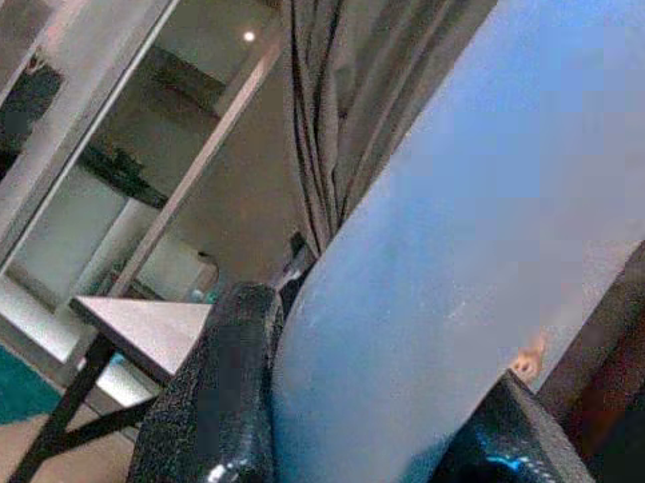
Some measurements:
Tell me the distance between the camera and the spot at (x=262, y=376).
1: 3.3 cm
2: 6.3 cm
2
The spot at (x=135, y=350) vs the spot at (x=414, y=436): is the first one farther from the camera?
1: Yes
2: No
1
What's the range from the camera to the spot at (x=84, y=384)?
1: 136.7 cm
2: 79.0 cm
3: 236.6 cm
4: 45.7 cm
2
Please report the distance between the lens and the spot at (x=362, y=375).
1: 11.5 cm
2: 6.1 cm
2
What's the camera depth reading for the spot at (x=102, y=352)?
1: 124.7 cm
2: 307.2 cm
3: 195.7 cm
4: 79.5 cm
4
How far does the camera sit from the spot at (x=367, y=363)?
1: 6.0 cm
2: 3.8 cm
1
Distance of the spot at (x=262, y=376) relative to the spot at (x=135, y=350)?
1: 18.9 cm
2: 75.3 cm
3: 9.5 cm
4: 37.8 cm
2
